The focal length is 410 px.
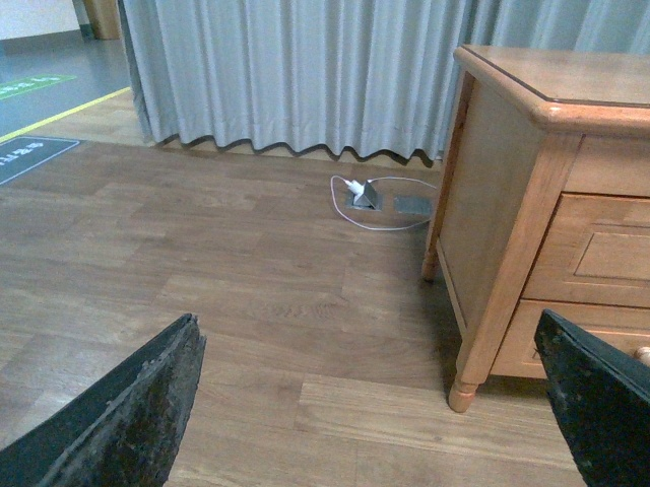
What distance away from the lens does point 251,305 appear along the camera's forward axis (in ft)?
2.935

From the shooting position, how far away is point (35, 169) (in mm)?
1389

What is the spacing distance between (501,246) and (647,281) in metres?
0.187

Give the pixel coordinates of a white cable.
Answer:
(333, 191)

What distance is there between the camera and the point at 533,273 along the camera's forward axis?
1.610ft

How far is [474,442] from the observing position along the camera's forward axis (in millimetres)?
633

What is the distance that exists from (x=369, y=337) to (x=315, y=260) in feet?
0.936

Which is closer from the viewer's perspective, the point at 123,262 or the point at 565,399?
the point at 565,399

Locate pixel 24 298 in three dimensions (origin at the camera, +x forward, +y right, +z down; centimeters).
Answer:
(88.3, -66.0, 11.0)

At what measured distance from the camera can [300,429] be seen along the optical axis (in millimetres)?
647

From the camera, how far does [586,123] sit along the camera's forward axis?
37.4 centimetres

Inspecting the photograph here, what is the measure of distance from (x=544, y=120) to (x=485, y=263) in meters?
0.222

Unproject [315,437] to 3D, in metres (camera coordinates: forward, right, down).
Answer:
(0.636, -0.014, 0.298)

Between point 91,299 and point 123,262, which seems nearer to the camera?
point 91,299

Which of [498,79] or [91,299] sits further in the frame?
[91,299]

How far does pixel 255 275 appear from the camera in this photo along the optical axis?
3.218 feet

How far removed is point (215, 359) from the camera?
0.766m

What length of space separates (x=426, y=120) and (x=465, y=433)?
1.163 metres
